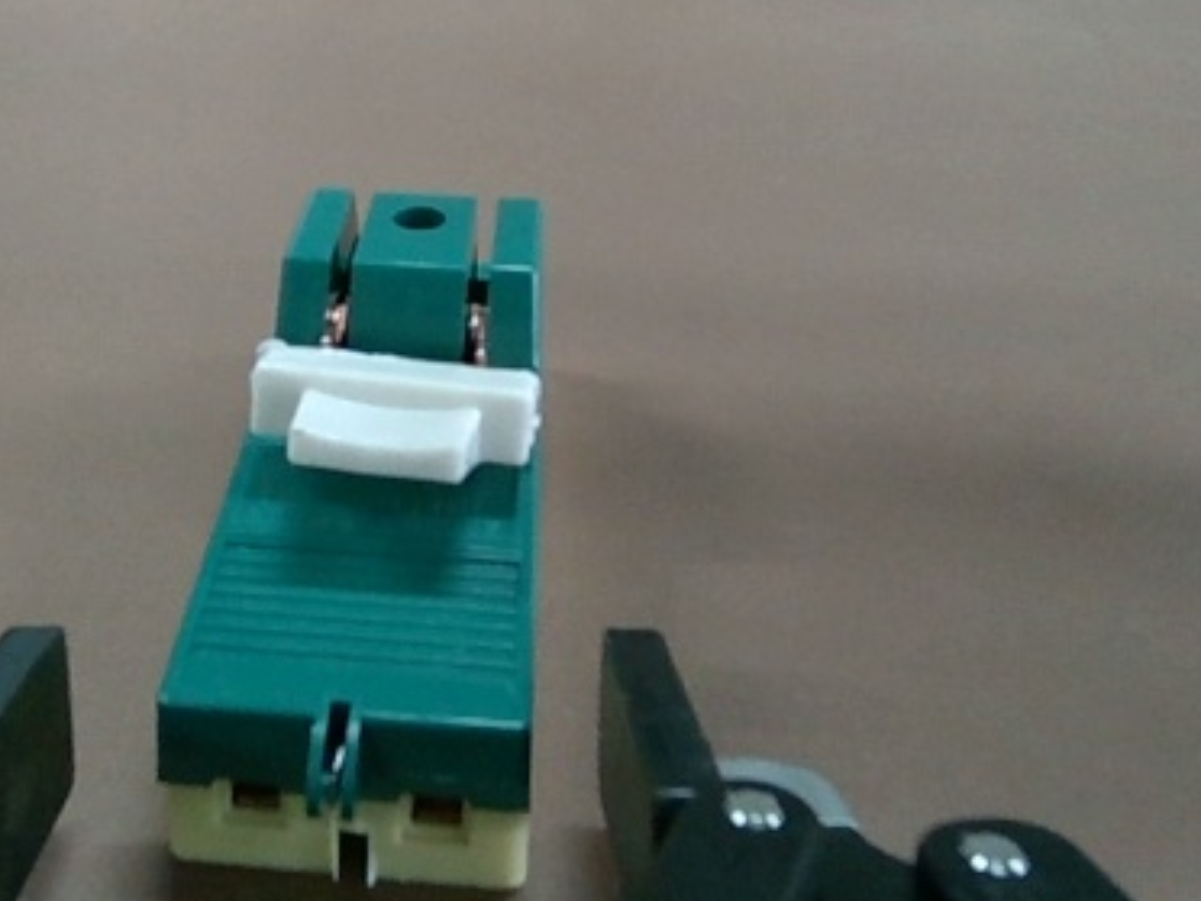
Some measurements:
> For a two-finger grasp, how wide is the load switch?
About 1.7 inches.
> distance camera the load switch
About 6.3 inches.
